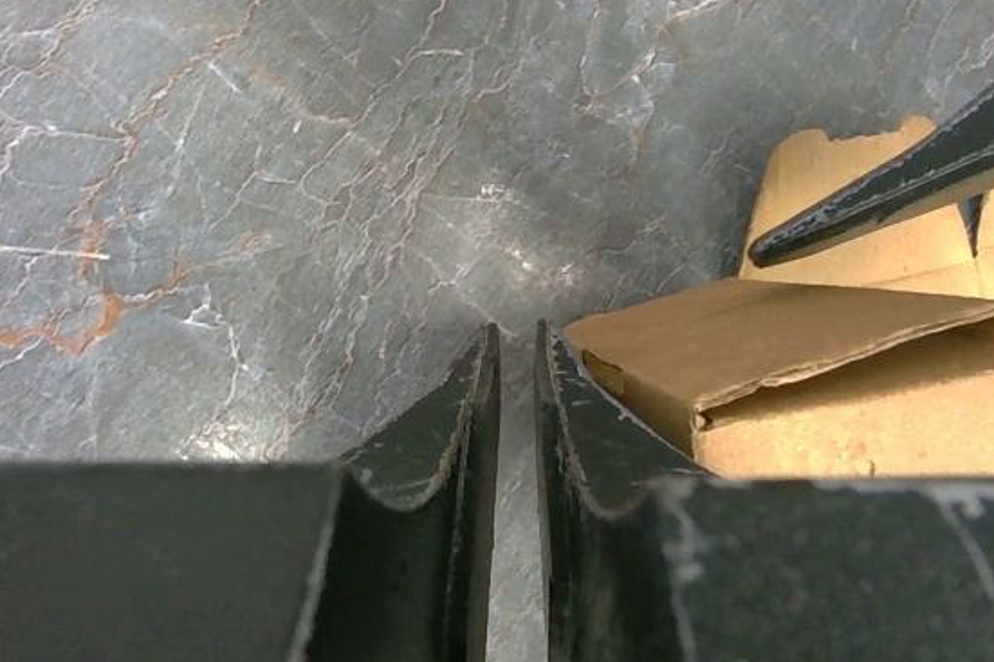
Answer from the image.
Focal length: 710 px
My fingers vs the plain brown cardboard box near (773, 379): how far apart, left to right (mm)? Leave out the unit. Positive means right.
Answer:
36
